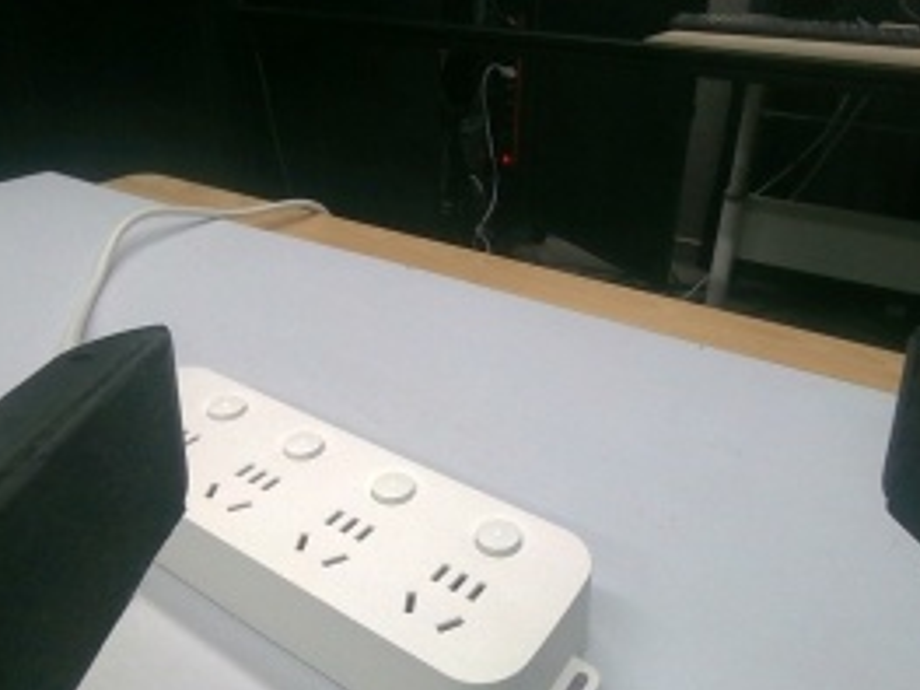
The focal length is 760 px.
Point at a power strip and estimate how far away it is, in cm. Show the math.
Position in the image: (400, 576)
Endpoints: (326, 672), (418, 468)
Apparent span = sqrt((418 - 326)^2 + (672 - 468)^2) = 224 px
Actual span: about 7.2 cm
Depth = focal length * actual span / apparent span = 760 * 7.2 / 224 = 24.4 cm
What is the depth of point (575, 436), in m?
0.350
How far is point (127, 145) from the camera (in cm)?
123.2
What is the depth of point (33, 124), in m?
1.076
